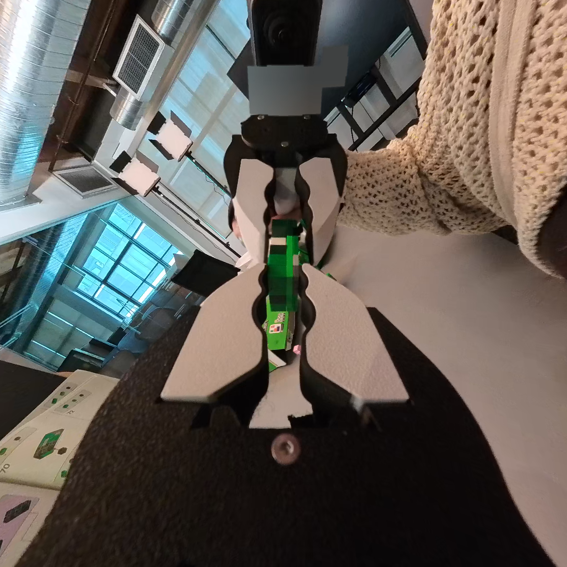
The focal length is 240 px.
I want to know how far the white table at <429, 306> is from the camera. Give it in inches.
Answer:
Around 14.6 inches.
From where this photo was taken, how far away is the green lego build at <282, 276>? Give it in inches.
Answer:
4.7 inches, roughly.
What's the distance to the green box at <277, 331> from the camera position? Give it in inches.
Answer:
Maybe 22.7 inches.
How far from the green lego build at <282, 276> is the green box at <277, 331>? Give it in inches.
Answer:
Around 18.7 inches.
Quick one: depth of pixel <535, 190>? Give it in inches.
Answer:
Depth: 5.4 inches.
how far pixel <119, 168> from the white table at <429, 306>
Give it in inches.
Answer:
My estimate is 90.8 inches.
